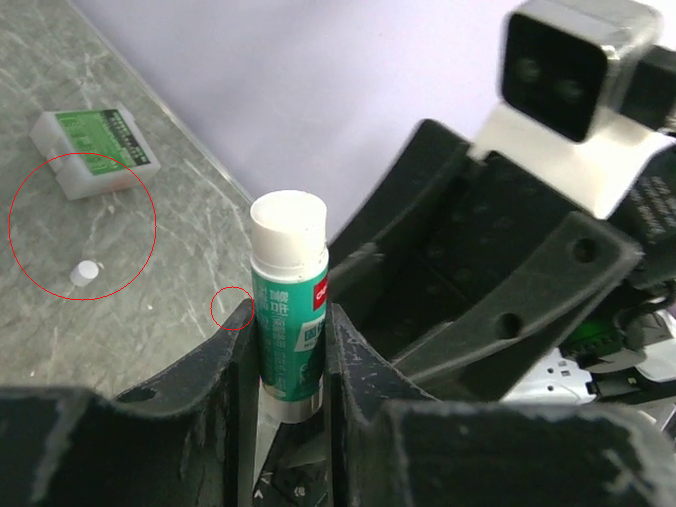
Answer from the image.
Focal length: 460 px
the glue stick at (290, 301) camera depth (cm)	11
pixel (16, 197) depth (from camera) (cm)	43
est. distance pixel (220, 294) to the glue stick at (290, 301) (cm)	49
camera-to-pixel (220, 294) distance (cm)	57
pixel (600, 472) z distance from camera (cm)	3
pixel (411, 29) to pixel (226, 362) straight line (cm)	57
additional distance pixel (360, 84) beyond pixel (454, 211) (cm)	43
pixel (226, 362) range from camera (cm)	9
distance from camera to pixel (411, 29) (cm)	56
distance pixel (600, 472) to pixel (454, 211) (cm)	16
